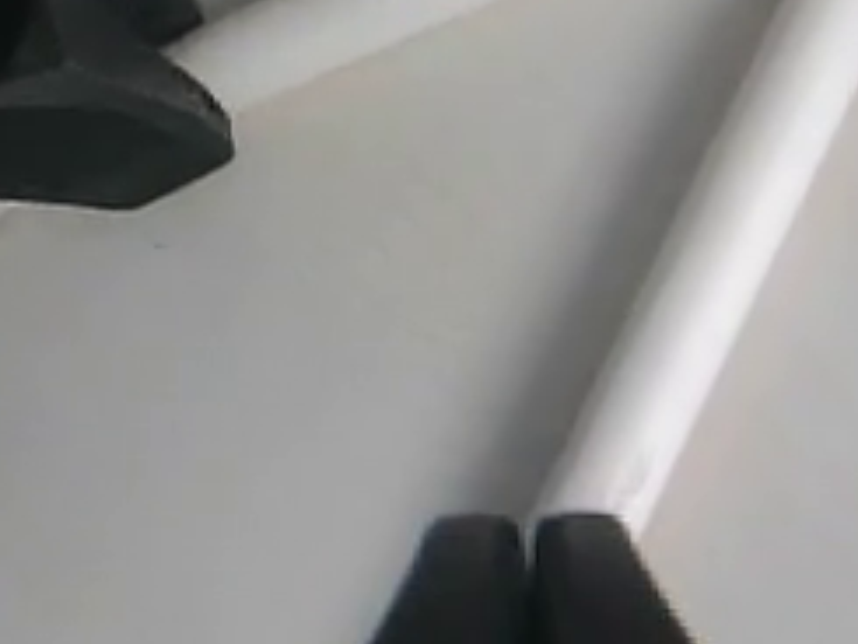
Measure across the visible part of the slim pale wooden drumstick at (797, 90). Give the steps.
Real size ≈ 1.4 cm
Edges: (749, 67), (840, 112)
Size in pixels = √((840 − 749)² + (112 − 67)²) = 102 px
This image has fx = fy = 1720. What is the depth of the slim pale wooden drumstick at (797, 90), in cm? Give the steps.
Distance = focal length × real size / size in pixels = 1720 × 1.4 / 102 = 23.6 cm
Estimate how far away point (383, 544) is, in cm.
24.3
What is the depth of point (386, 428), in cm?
24.7
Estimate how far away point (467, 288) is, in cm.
24.9
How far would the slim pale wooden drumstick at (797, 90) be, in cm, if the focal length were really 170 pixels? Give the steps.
Distance = focal length × real size / size in pixels = 170 × 1.4 / 102 = 2.3 cm
